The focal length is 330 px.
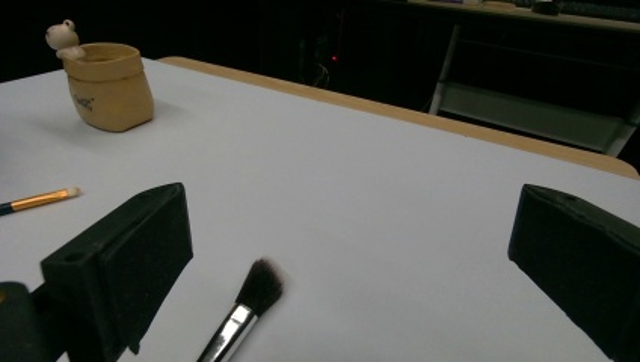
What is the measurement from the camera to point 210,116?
40.5cm

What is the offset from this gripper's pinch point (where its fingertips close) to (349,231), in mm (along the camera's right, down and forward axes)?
(15, 30, 138)

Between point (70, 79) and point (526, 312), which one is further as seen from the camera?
point (70, 79)

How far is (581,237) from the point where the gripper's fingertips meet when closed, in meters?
0.06

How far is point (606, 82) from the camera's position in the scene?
128.6cm

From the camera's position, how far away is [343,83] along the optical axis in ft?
6.59

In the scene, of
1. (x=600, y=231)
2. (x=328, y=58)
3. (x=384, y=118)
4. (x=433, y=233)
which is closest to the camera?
(x=600, y=231)

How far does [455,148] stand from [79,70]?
1.316 feet

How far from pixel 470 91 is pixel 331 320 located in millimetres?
1614

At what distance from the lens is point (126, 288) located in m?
0.06

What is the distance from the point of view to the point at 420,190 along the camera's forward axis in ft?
0.98

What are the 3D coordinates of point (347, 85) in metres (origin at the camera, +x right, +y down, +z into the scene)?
(0.176, -0.581, 1.963)

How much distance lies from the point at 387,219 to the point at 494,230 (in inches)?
3.36

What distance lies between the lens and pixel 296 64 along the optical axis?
1642mm

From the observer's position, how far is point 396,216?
0.27 m

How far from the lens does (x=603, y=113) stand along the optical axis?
1328 millimetres

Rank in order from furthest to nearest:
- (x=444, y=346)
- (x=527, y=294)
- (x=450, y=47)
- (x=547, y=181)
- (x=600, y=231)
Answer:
(x=450, y=47), (x=547, y=181), (x=527, y=294), (x=444, y=346), (x=600, y=231)

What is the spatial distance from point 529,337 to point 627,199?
21.7 centimetres

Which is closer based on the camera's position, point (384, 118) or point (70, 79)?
point (70, 79)

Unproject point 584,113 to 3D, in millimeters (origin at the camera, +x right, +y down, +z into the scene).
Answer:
(1112, -285, 1355)

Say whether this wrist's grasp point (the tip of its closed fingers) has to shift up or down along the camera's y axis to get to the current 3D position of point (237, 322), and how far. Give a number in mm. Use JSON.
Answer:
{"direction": "down", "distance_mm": 67}

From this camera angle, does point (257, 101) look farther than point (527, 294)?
Yes

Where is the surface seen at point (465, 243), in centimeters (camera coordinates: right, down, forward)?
(11.1, 4.6, 24.5)

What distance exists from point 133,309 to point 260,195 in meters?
0.22

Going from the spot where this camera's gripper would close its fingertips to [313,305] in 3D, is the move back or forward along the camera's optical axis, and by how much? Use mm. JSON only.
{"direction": "forward", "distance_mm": 83}

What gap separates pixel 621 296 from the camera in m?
0.06

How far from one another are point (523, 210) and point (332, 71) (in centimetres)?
204.9
